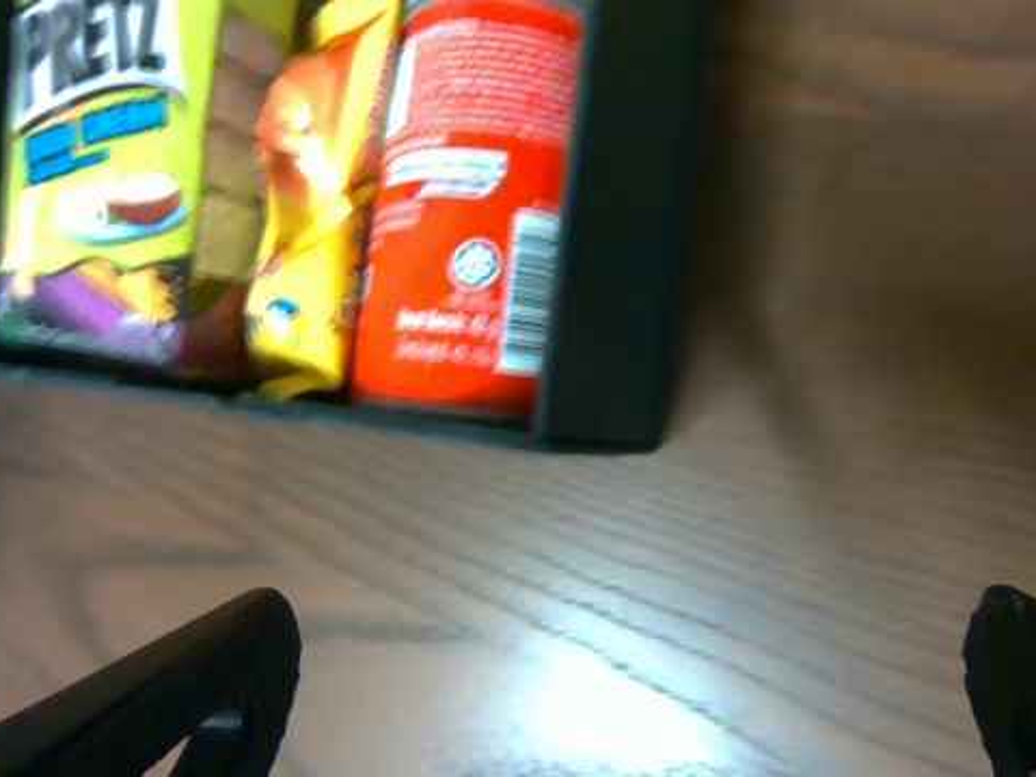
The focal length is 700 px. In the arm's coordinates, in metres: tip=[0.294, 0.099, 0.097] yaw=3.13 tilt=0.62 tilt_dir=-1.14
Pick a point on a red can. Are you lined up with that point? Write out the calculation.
Red can: pixel (471, 182)
Going straight down, the gripper lands at: (736, 556)
Gap right in the picture ≈ -0.047 m
Gap up in the picture ≈ 0.086 m
Picture right, in the arm's axes = (cos(yaw), sin(yaw)) = (cos(3.13), sin(3.13)) = (-1.000, 0.012)
Picture up, in the arm's axes = (-sin(yaw), cos(yaw)) = (-0.012, -1.000)
Move = gap right × picture right + gap up × picture up = -0.047 × (-1.000, 0.012) + 0.086 × (-0.012, -1.000) = (0.046, -0.087) m
New position = tip + move = (0.294, 0.099) + (0.046, -0.087) = (0.340, 0.012) m
Length of the move = √(0.046² + (-0.087)²) = 0.098 m
Lined up (within 0.02 m)? 0.098 ≥ 0.02, so no
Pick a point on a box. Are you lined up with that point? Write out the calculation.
Box: pixel (624, 225)
Going straight down, the gripper lands at: (736, 556)
Gap right in the picture ≈ -0.018 m
Gap up in the picture ≈ 0.082 m
Picture right, in the arm's axes = (cos(yaw), sin(yaw)) = (cos(3.13), sin(3.13)) = (-1.000, 0.012)
Picture up, in the arm's axes = (-sin(yaw), cos(yaw)) = (-0.012, -1.000)
Move = gap right × picture right + gap up × picture up = -0.018 × (-1.000, 0.012) + 0.082 × (-0.012, -1.000) = (0.017, -0.082) m
New position = tip + move = (0.294, 0.099) + (0.017, -0.082) = (0.311, 0.017) m
Length of the move = √(0.017² + (-0.082)²) = 0.084 m
Lined up (within 0.02 m)? 0.084 ≥ 0.02, so no
